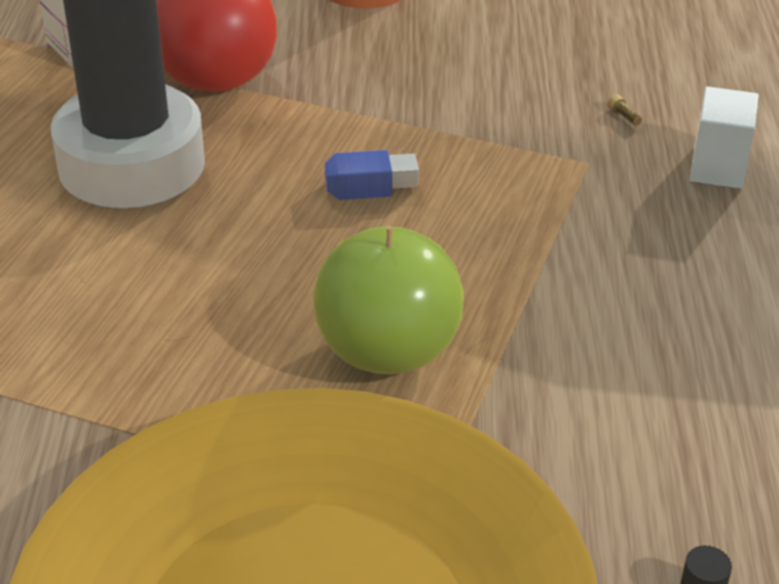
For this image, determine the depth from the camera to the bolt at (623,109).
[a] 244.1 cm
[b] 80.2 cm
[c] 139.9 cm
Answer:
b
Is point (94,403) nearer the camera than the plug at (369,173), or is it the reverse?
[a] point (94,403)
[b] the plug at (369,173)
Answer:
a
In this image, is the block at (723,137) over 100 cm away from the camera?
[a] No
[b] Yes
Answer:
a
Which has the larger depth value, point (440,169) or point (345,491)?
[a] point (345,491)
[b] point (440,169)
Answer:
b
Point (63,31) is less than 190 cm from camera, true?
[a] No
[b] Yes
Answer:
b
